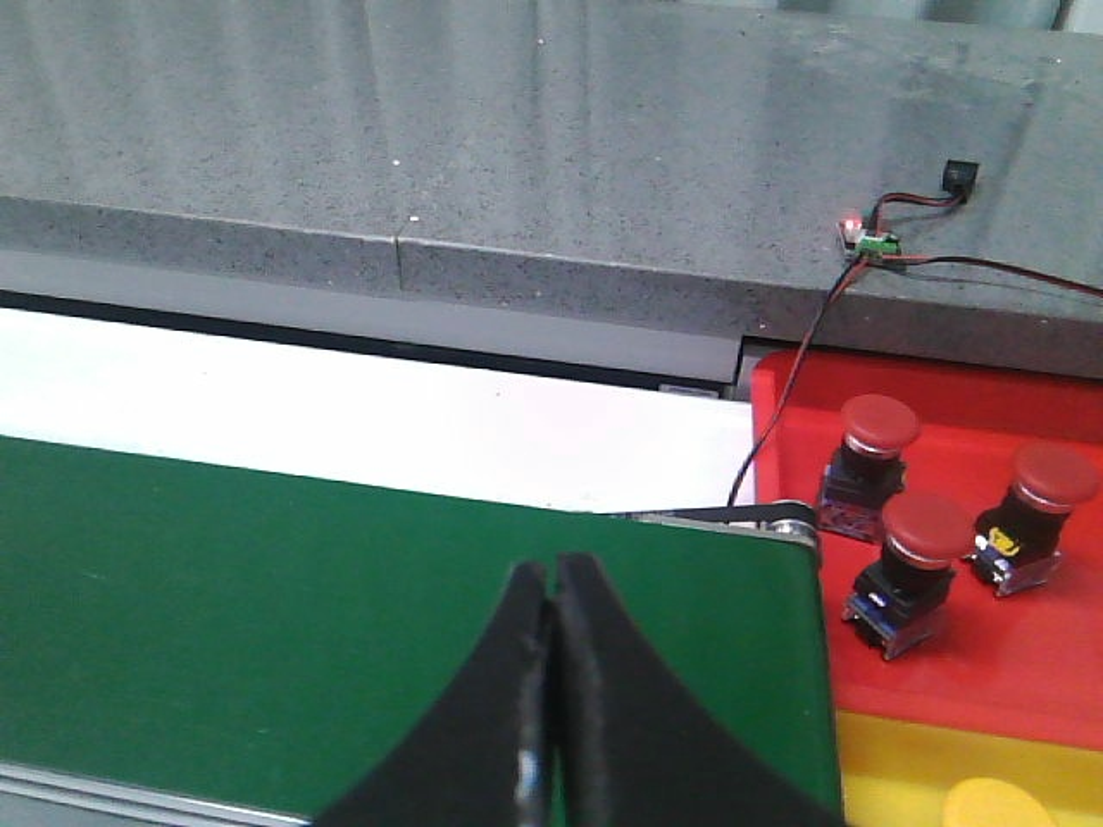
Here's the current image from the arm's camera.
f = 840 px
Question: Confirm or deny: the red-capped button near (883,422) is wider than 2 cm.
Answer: yes

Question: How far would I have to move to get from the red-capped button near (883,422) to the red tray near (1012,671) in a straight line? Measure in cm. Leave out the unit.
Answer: 12.8

